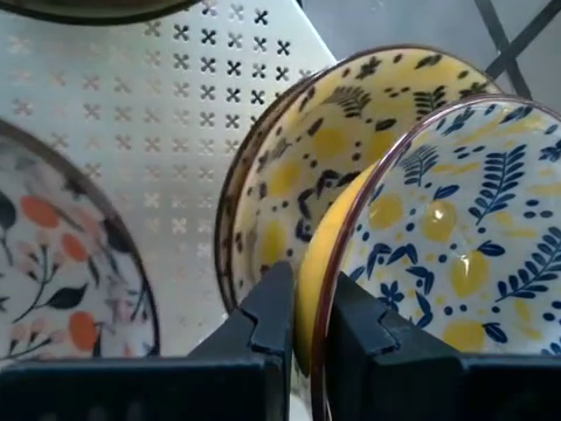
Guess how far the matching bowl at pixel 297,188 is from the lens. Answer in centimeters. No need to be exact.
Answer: 14 cm or so.
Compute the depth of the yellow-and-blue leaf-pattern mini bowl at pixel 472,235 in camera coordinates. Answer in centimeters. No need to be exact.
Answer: That's 14 cm.
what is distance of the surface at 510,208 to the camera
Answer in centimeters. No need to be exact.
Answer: Looks like 13 cm.
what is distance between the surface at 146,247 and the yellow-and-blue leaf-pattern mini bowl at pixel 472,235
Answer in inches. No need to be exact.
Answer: About 5 in.
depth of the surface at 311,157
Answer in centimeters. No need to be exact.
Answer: I'd estimate 14 cm.
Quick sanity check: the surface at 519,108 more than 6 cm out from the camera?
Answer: yes
